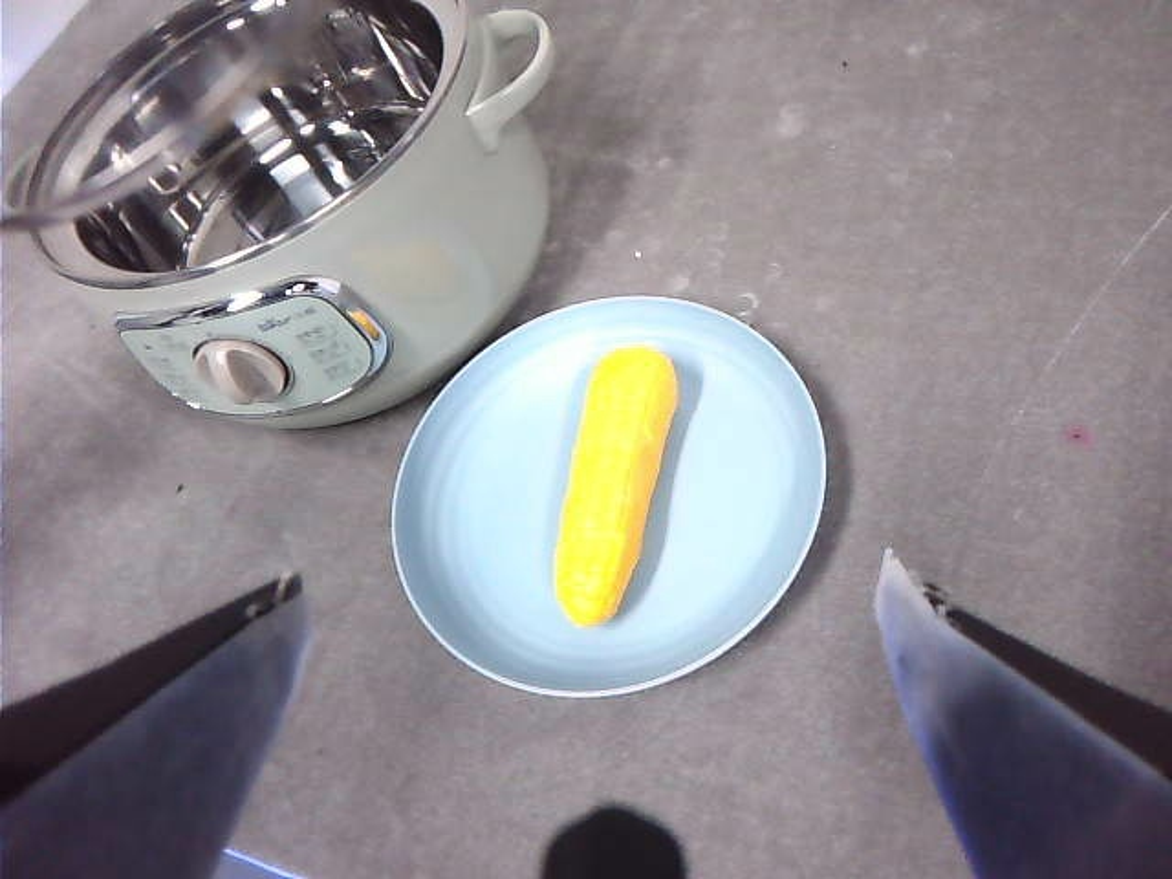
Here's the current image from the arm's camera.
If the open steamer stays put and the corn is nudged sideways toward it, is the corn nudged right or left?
Left.
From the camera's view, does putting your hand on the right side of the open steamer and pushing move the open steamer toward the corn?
No.
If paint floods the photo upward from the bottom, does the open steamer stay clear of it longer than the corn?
Yes.
